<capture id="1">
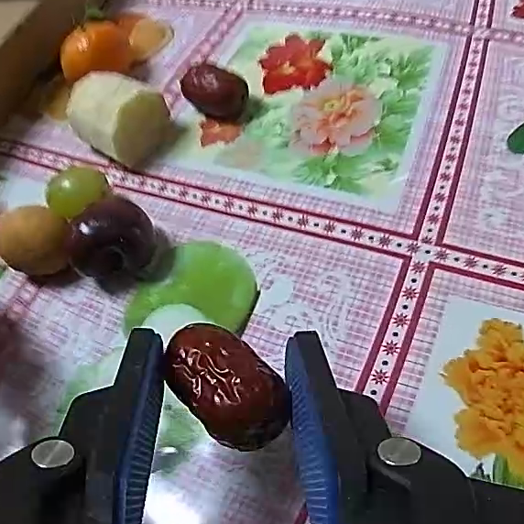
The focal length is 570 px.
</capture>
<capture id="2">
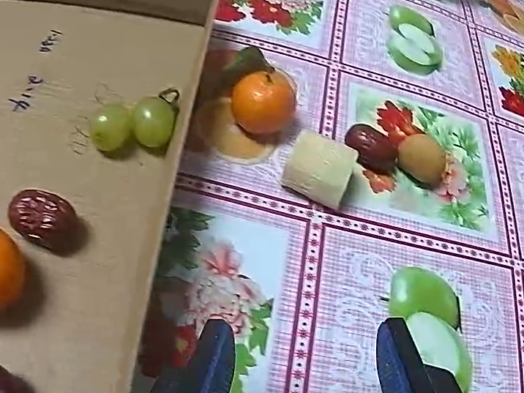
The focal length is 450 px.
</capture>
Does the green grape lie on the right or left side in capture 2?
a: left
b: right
a: left
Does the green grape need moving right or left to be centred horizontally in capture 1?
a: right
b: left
a: right
